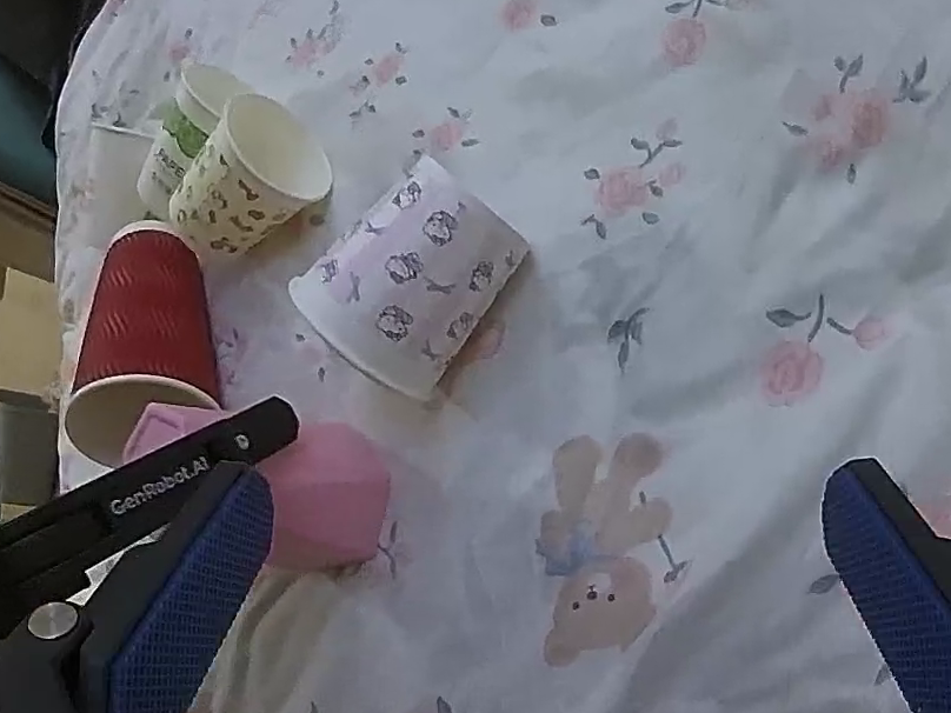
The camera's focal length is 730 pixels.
How wide is the cartoon-print cup at (401,290), so I know how far to open the claw?
7.2 cm, roughly.
